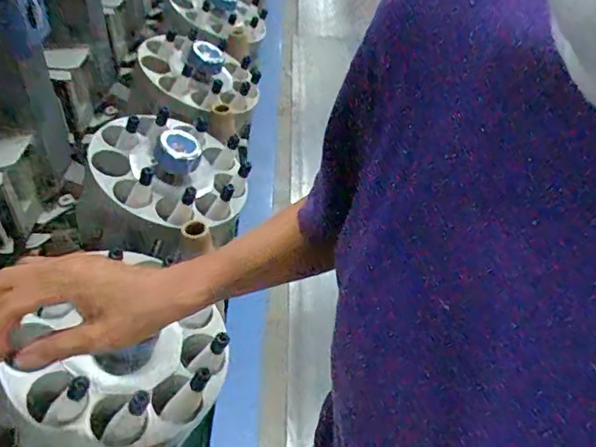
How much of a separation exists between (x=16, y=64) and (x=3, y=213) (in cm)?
24.1

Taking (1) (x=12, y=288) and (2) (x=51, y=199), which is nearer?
(1) (x=12, y=288)

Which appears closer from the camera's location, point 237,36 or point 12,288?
point 12,288

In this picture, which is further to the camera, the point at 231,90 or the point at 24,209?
the point at 231,90

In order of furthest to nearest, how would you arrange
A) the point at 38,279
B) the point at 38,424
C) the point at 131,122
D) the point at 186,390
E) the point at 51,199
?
1. the point at 51,199
2. the point at 131,122
3. the point at 186,390
4. the point at 38,424
5. the point at 38,279

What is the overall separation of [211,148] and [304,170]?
1.519 m

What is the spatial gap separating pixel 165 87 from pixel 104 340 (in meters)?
0.741

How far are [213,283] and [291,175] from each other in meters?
1.946

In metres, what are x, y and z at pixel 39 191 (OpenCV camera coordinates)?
(-0.428, -0.053, 0.840)

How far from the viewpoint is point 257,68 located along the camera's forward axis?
1119 mm

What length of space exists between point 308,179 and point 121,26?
1351 millimetres

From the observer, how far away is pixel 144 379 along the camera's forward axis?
56.1 centimetres

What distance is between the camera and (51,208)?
88.6 cm

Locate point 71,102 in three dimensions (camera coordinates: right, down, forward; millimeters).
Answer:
(-441, -236, 987)

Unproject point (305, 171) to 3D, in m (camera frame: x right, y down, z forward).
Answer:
(0.036, -0.243, 2.370)

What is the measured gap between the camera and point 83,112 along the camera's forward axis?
1.037 metres

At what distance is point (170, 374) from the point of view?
0.579 m

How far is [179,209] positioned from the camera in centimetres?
74.0

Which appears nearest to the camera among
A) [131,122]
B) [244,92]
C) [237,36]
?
[131,122]

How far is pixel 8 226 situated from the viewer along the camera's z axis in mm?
831

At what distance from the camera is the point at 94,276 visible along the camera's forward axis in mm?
370

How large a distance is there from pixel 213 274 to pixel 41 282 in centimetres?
11.9

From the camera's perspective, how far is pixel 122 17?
1.107 m
